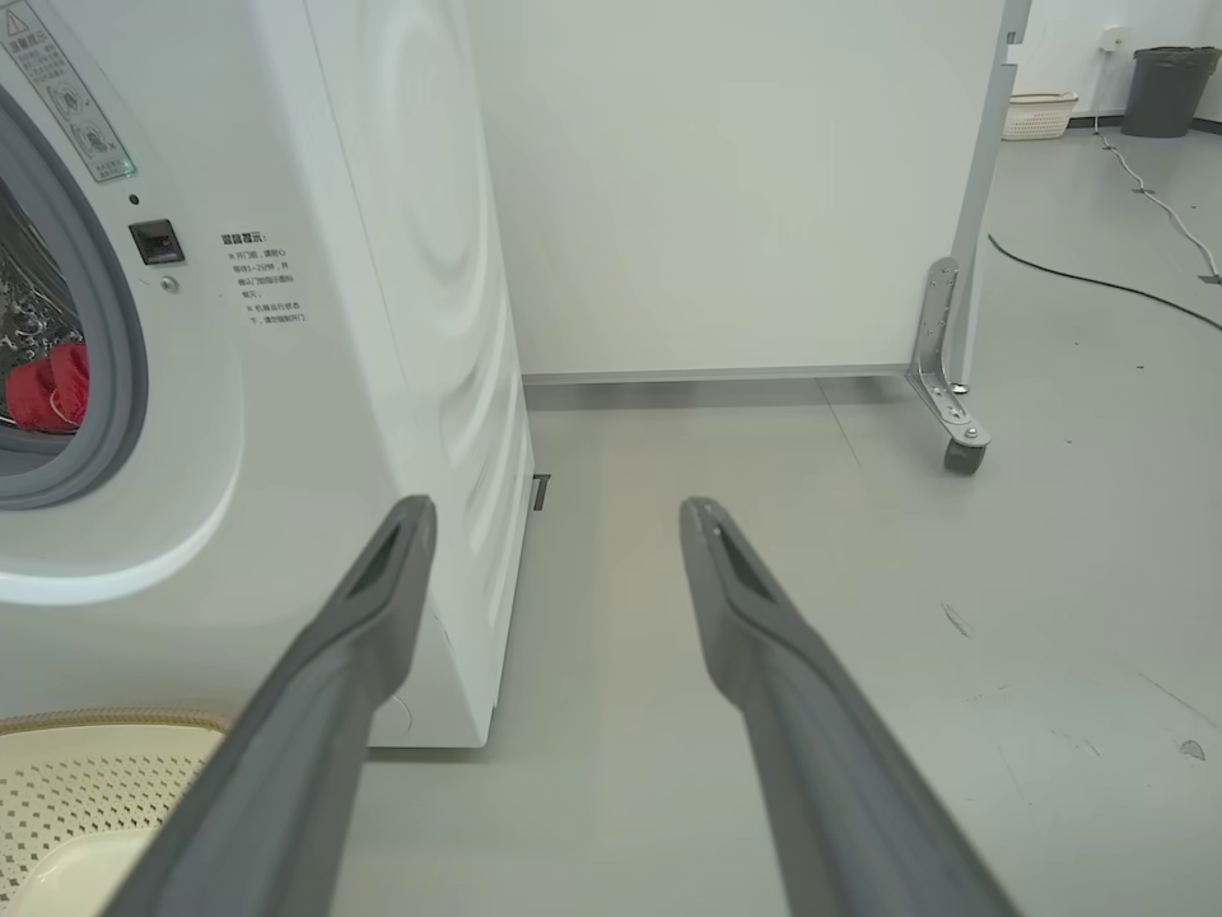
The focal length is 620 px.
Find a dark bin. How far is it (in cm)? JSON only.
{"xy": [1170, 68], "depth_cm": 198.5}
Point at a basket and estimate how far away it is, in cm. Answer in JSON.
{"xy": [38, 800], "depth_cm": 48.3}
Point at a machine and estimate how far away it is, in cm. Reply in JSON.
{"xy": [140, 189], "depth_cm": 29.0}
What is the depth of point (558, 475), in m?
0.872
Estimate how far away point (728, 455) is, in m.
0.869
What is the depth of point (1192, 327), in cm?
100.0
